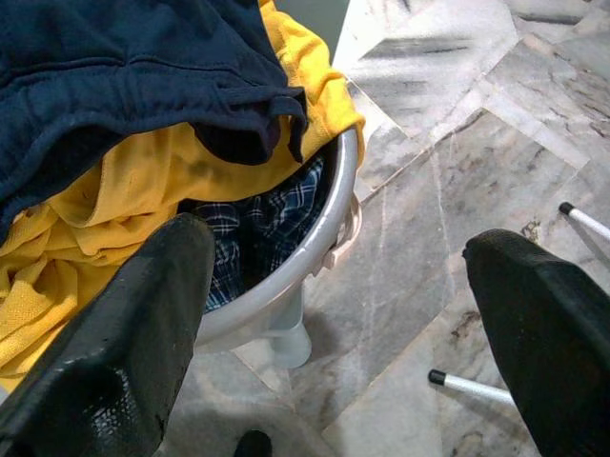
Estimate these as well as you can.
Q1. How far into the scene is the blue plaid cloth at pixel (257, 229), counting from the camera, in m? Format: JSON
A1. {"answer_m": 0.304}

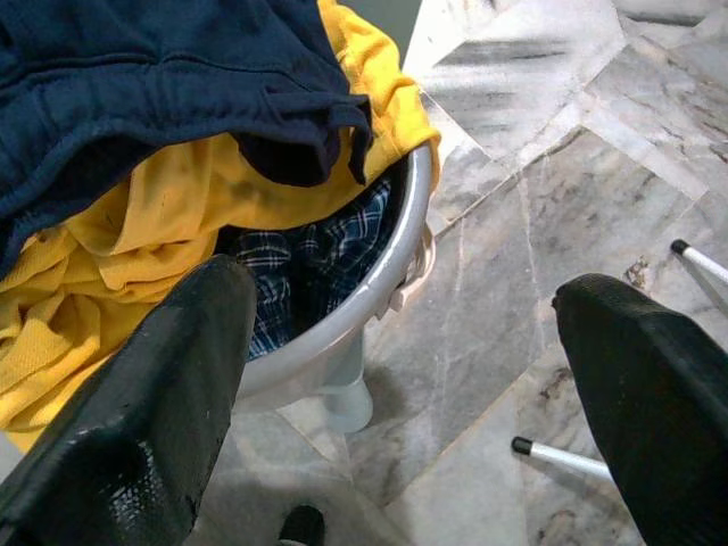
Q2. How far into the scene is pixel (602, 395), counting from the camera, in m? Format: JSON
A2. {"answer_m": 0.084}

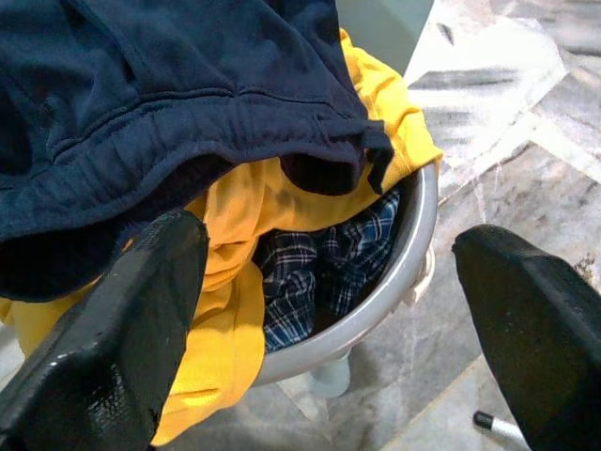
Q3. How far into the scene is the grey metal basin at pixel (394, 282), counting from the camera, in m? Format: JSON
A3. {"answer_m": 0.249}

